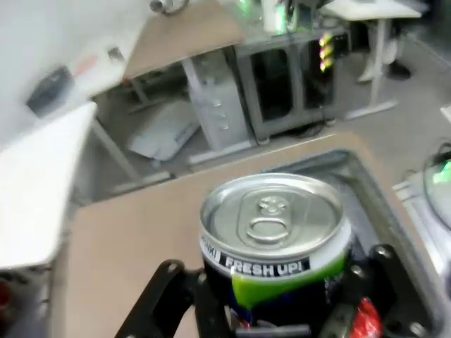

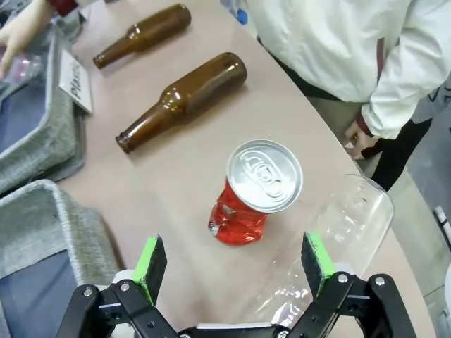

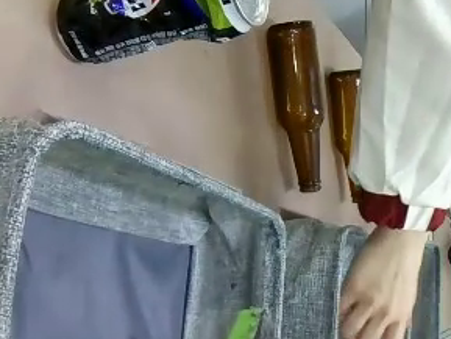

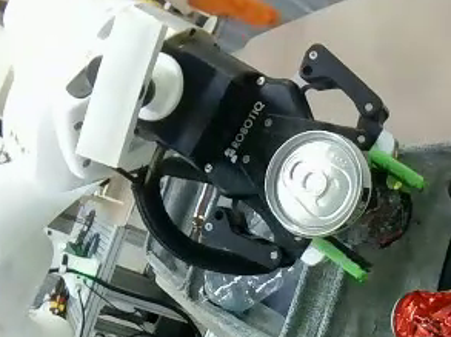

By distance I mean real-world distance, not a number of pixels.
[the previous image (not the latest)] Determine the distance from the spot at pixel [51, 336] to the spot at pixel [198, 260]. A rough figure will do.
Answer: 166 millimetres
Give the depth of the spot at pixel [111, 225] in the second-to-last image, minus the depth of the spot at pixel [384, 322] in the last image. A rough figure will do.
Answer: -101 millimetres
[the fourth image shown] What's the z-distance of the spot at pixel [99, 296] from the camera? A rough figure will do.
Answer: 2341 millimetres
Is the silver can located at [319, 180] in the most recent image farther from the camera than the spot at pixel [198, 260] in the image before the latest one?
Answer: no
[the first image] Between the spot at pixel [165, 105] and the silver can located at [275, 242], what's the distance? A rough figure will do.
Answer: 2349 millimetres
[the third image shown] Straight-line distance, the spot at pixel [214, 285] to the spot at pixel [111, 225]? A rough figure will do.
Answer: 130 millimetres
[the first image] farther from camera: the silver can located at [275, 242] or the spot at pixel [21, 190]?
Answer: the spot at pixel [21, 190]
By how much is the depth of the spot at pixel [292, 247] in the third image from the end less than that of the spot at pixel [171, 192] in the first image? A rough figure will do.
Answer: 198 millimetres
